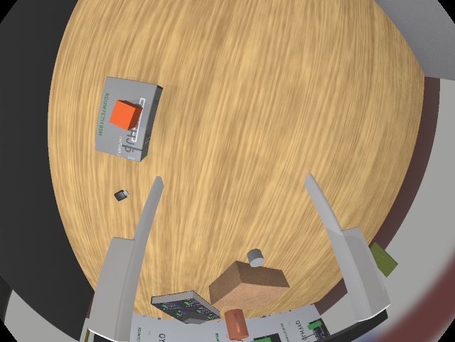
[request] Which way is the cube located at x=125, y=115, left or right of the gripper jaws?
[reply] left
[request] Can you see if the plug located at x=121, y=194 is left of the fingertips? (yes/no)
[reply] yes
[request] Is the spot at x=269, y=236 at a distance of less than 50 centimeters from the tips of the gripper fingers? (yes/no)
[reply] yes
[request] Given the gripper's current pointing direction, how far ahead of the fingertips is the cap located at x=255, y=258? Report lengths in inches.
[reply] 1.8 inches
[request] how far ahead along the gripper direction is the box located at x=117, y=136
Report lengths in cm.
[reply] 8.4 centimeters
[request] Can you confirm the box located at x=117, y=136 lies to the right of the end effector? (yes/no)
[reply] no
